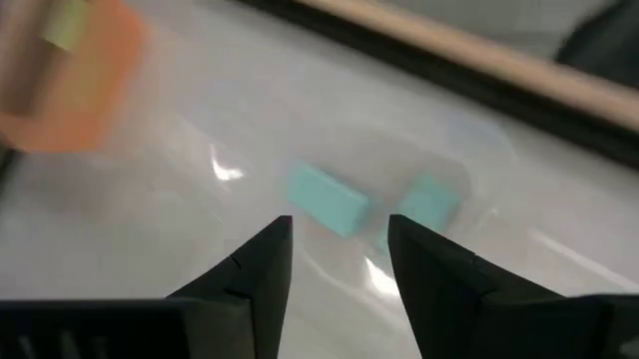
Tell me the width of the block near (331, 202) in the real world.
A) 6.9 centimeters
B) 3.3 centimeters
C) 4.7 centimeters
B
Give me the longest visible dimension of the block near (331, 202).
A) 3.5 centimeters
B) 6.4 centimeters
B
